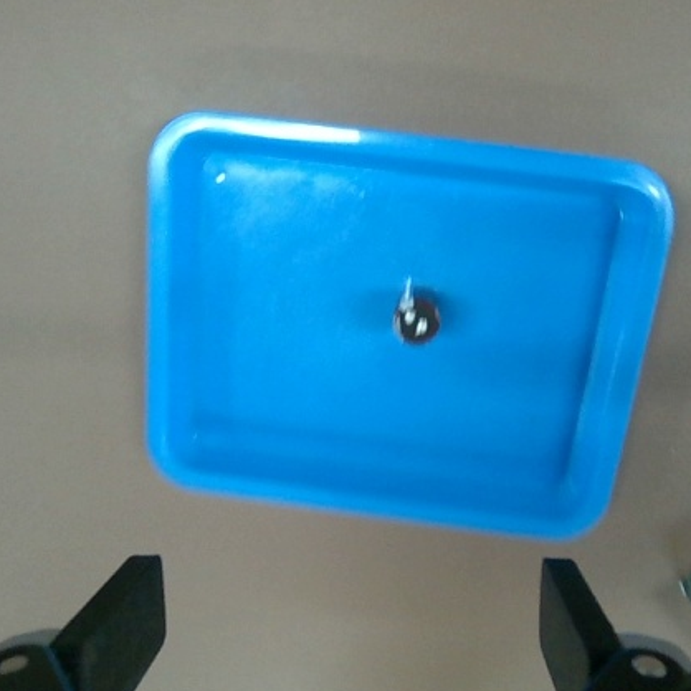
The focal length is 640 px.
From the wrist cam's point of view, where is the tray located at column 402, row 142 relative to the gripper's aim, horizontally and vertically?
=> right by 1.6 cm; up by 17.0 cm
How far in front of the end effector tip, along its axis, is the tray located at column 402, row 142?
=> 24.7 cm
